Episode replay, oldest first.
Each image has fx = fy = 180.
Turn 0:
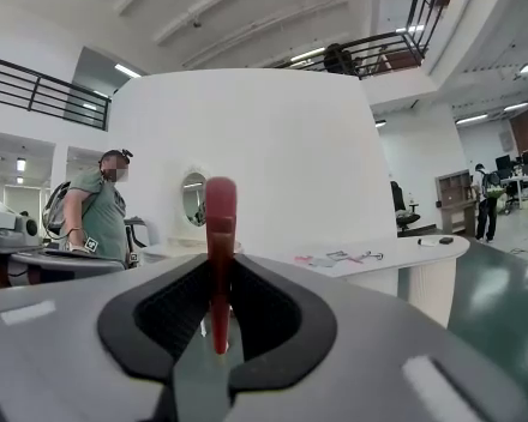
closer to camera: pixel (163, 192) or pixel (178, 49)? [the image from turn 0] pixel (163, 192)
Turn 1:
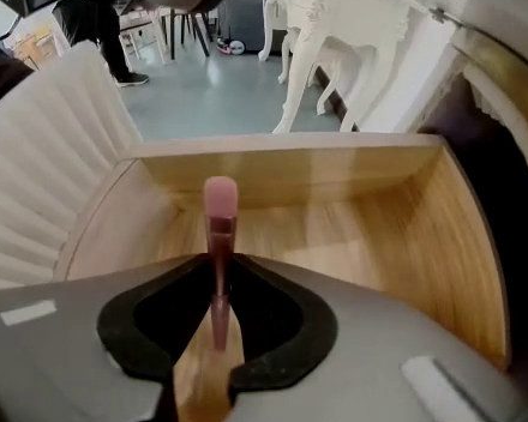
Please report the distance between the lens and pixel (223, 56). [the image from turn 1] 1.23 m
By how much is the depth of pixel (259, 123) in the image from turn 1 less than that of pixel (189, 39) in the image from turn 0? 2.74 m
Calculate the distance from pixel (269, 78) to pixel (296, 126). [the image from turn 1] 0.56 m
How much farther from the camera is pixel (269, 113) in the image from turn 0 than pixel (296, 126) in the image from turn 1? 0.52 m
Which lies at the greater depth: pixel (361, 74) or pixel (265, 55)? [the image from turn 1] pixel (265, 55)
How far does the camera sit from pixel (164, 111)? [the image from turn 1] 0.90 m
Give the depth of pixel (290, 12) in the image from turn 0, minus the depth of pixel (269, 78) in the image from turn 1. 2.05 m
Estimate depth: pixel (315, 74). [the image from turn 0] 1.31 m
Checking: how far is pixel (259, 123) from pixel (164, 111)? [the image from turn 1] 0.61 m
